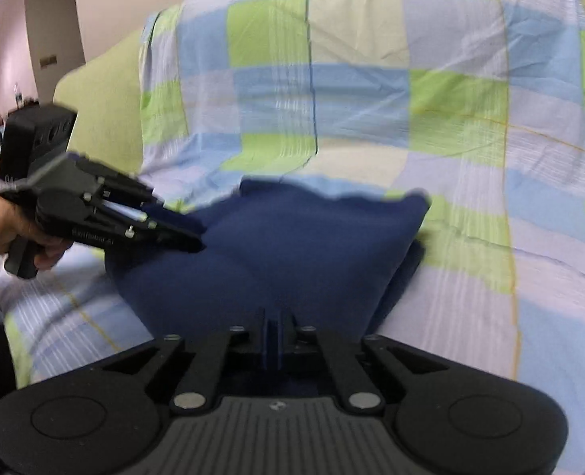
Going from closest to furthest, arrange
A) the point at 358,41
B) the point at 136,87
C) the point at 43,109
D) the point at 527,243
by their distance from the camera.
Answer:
the point at 43,109, the point at 527,243, the point at 358,41, the point at 136,87

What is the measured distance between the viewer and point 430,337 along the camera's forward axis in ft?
0.594

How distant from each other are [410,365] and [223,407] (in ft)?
0.167

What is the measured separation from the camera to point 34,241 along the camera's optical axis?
0.192 metres

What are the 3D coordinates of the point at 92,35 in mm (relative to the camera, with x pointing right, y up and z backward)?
(-962, 1011, -988)

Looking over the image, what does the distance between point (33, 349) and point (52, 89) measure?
2.533m

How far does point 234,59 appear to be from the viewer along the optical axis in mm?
516

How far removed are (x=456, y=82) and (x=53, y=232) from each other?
52.7 cm

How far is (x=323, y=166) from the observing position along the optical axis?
48.3 cm

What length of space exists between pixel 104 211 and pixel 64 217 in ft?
0.109

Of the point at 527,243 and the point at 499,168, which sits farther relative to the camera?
the point at 499,168

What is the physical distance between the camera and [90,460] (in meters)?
0.032

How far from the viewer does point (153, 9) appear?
2.656ft

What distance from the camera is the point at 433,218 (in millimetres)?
308

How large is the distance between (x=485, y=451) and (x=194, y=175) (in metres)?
0.562

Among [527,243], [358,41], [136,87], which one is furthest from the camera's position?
[136,87]

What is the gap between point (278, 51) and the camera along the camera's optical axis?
473 millimetres

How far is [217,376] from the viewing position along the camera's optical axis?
64 millimetres

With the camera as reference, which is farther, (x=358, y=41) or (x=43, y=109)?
(x=358, y=41)

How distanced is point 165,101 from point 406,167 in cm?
55.5

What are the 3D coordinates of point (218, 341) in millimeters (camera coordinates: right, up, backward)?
(-22, -31, -84)

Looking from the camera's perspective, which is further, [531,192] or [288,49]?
[288,49]

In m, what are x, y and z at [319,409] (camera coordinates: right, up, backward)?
(0.006, -0.035, -0.055)
